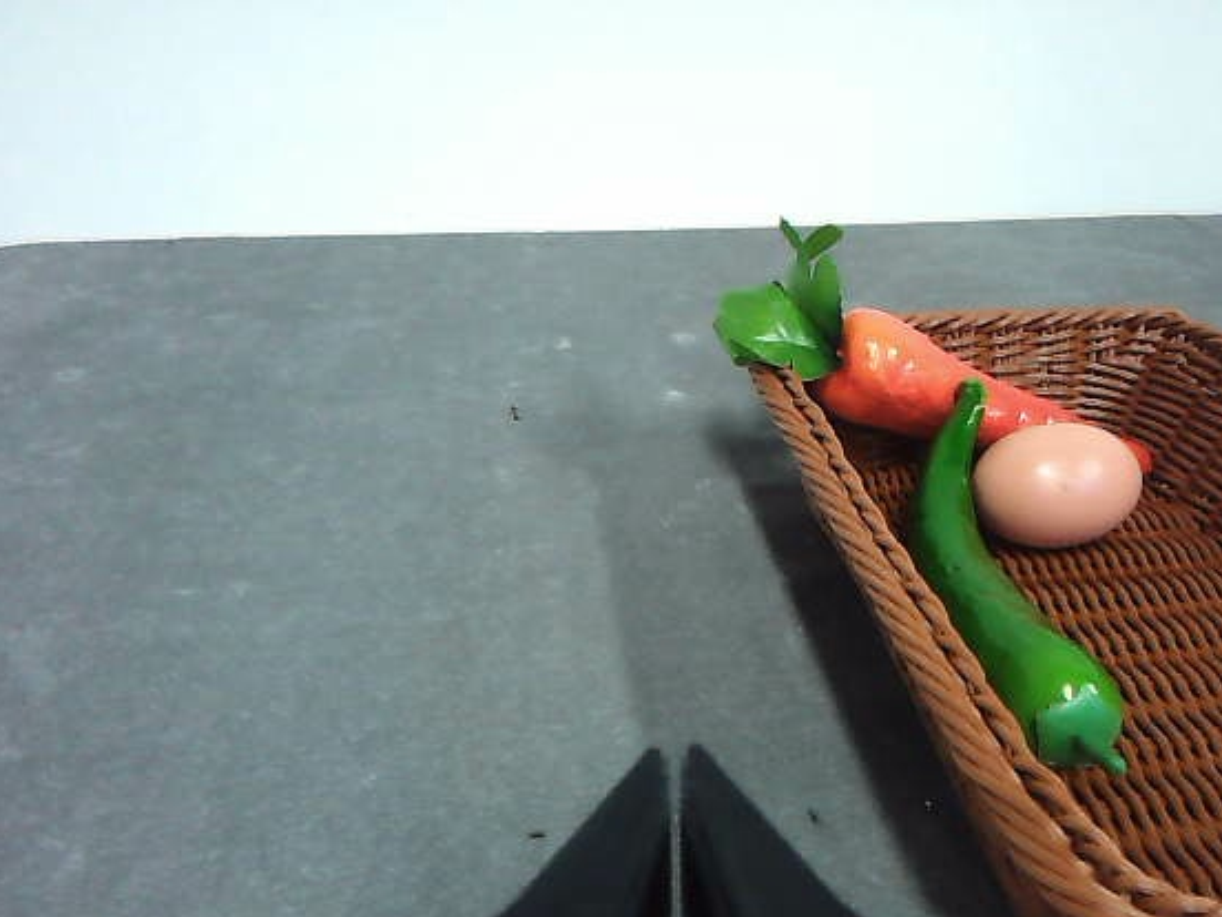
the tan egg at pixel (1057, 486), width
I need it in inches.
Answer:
Around 2in, I'd say.
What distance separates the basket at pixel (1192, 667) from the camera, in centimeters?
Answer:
32cm, roughly.
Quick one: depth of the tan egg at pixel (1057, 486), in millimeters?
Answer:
About 342mm.
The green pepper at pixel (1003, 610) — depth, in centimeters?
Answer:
The camera is 28cm from the green pepper at pixel (1003, 610).
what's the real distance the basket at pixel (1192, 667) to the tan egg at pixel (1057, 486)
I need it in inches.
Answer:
3in
